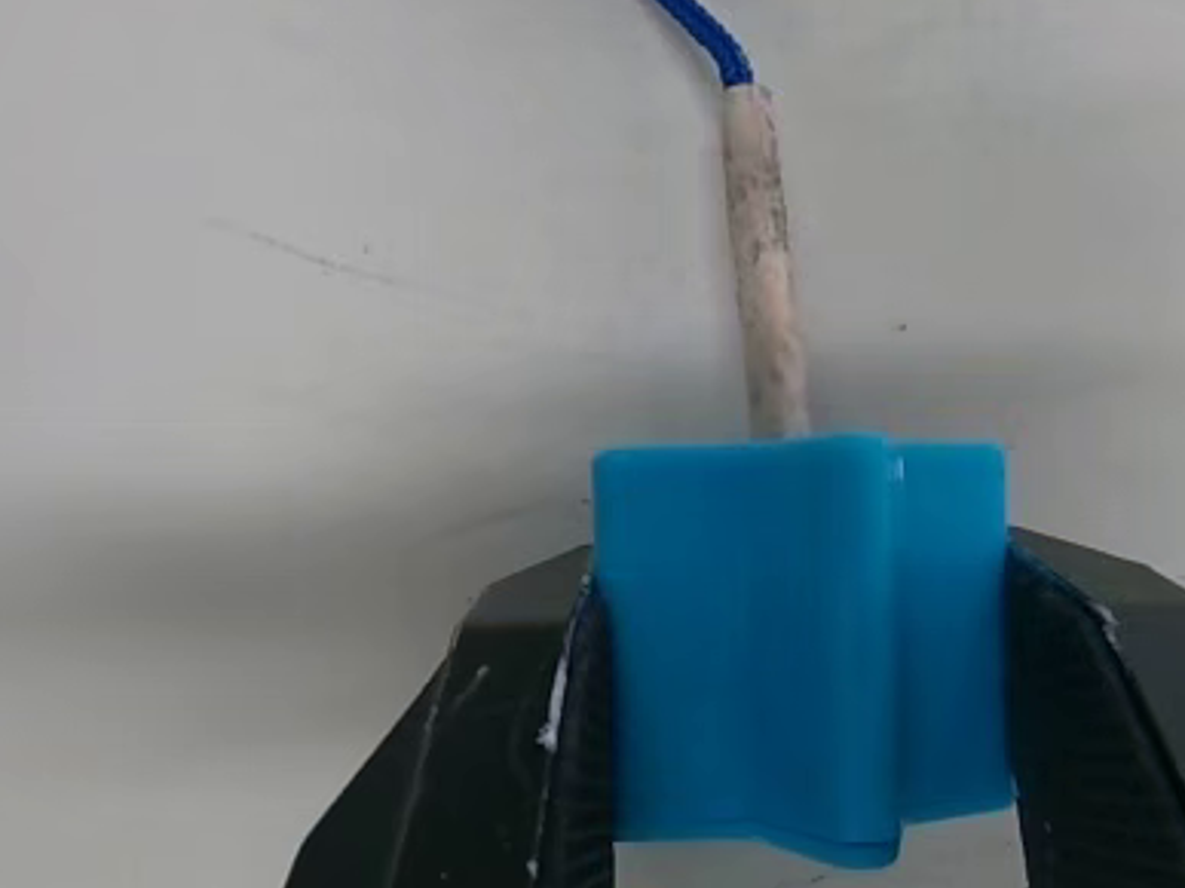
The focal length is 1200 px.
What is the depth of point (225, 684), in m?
0.110
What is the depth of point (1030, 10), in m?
0.116
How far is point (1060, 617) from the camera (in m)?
0.078
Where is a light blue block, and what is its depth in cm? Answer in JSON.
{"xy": [794, 641], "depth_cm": 8.5}
